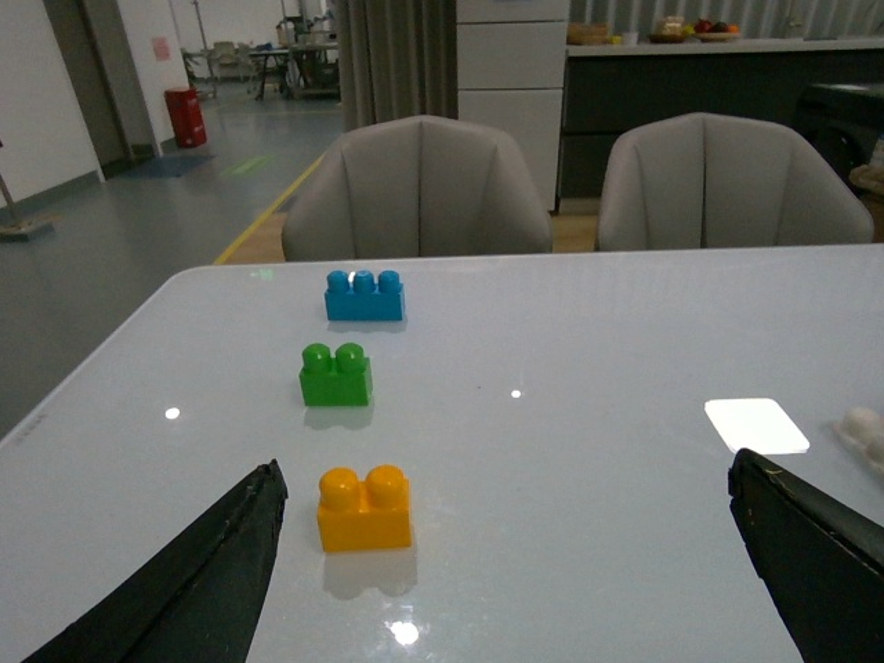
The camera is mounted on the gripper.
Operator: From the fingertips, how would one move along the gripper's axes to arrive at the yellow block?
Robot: Left by 6.0 centimetres, down by 21.7 centimetres, forward by 18.9 centimetres.
